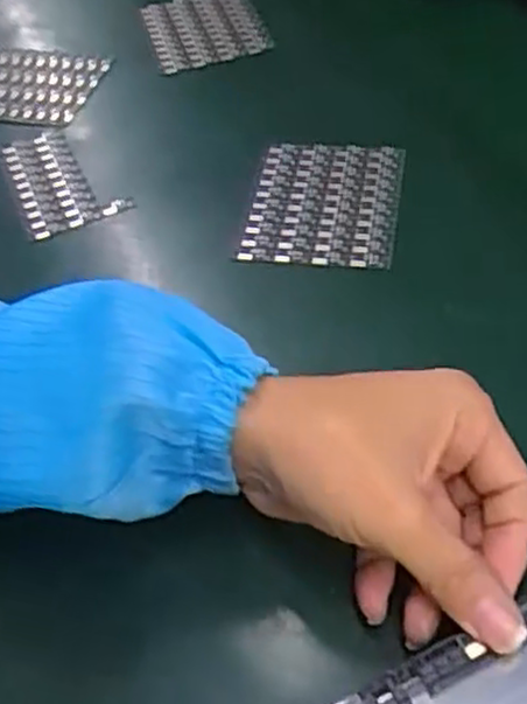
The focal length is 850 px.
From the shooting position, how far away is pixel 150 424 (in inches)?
11.14

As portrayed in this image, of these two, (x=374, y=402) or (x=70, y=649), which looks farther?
(x=70, y=649)

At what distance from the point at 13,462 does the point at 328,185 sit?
0.29 meters

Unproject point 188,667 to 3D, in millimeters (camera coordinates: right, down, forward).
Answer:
(-27, 114, 317)

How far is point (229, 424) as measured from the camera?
0.940 ft

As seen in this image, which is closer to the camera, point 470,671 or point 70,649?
point 470,671

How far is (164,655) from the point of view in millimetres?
320

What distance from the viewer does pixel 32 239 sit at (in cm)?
48.3

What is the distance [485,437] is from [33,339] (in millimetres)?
164

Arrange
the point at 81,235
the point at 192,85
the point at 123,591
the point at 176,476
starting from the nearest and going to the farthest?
1. the point at 176,476
2. the point at 123,591
3. the point at 81,235
4. the point at 192,85

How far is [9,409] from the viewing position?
0.30 m

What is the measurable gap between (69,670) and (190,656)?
0.05m

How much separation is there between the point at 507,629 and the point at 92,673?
15.1 cm

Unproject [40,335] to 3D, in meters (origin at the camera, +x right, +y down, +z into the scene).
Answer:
(-0.080, -0.006, 0.305)

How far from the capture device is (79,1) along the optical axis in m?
0.84

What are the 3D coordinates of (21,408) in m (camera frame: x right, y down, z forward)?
(-0.083, 0.019, 0.294)

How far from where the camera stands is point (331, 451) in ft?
0.90

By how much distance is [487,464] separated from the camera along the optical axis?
29.6cm

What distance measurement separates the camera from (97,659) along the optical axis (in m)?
0.32

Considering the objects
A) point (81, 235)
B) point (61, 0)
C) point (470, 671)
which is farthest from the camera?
point (61, 0)

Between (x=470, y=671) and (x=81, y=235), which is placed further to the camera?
(x=81, y=235)

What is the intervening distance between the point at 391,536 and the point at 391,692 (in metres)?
0.05

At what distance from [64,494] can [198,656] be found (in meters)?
0.08
